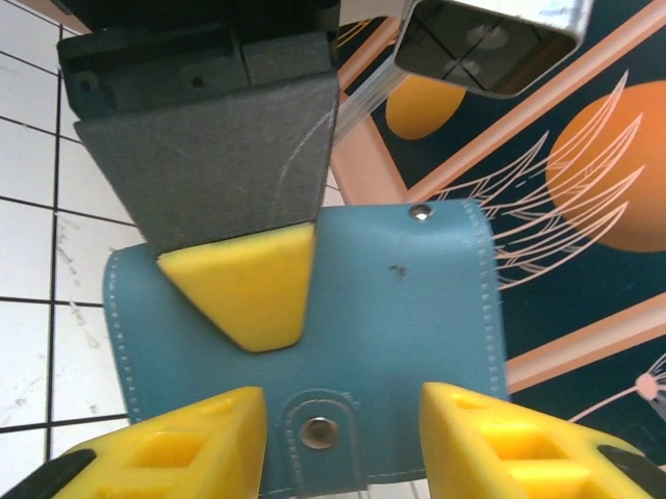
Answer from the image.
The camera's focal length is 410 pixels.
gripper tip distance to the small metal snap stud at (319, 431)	2 centimeters
